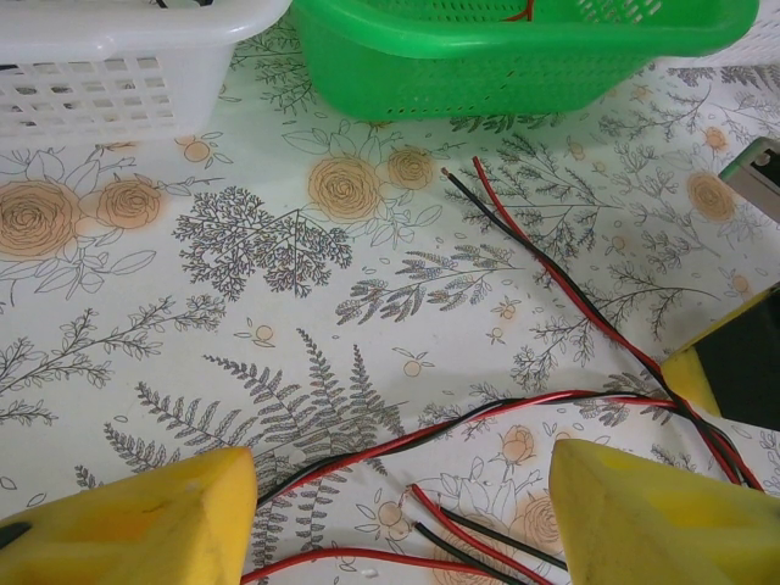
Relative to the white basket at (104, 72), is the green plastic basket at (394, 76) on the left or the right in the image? right
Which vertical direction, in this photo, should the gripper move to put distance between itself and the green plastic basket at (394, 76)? down
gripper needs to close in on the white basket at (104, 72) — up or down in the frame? up
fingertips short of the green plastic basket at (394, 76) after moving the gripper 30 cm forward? no
